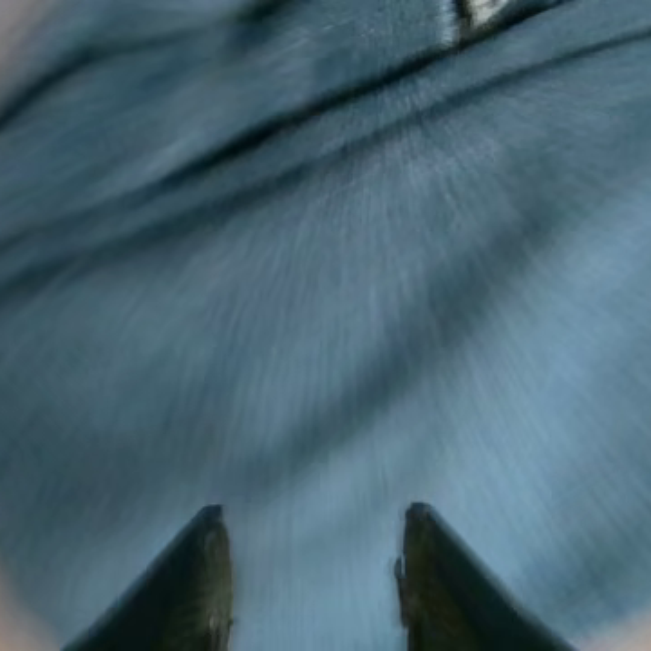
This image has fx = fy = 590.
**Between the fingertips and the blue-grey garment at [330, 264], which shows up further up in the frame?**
the blue-grey garment at [330, 264]

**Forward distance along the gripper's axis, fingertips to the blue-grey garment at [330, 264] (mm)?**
125

